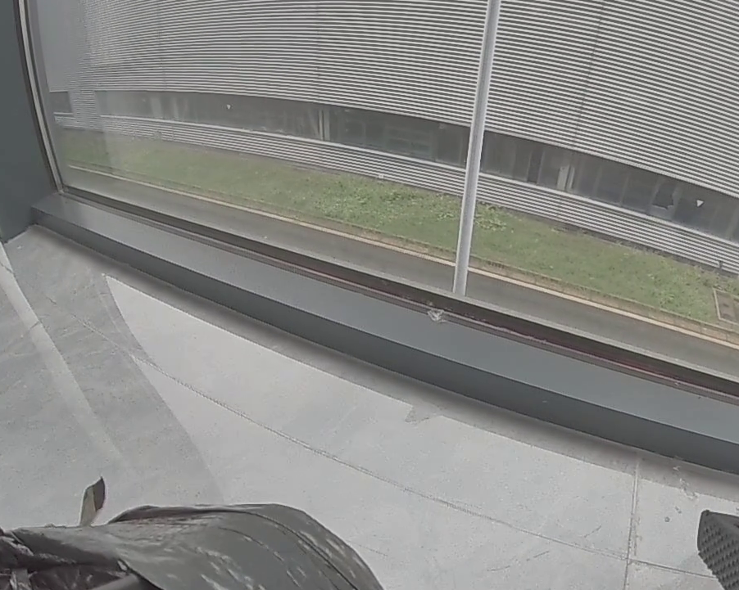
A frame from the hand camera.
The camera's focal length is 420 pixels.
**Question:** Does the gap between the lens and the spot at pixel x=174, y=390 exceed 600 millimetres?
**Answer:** No.

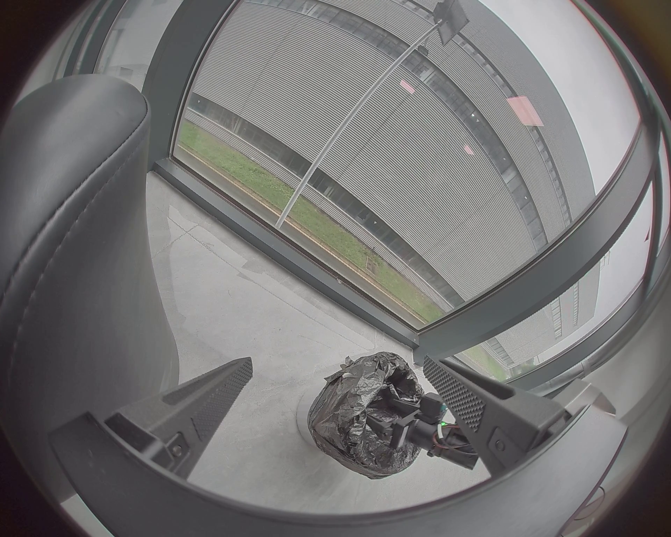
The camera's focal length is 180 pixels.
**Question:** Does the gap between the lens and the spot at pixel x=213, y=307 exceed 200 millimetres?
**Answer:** Yes.

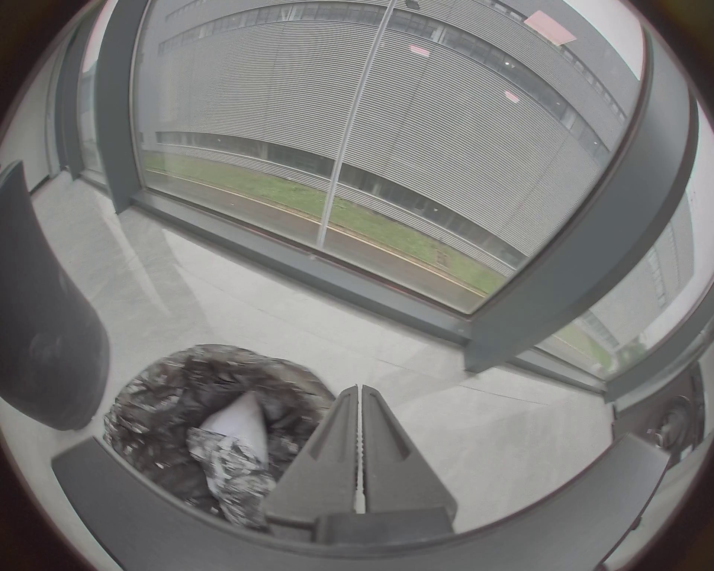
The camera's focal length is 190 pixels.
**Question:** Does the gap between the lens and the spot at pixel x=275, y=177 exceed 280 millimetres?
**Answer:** Yes.

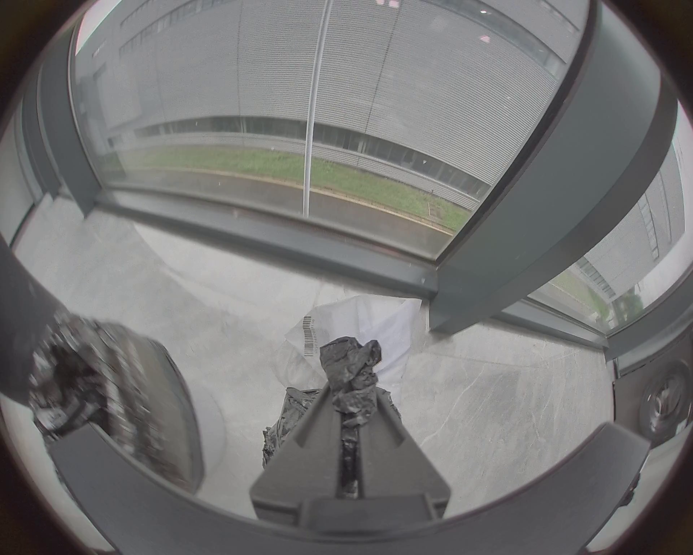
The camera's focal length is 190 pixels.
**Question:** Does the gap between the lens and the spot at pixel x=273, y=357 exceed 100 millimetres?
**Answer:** Yes.

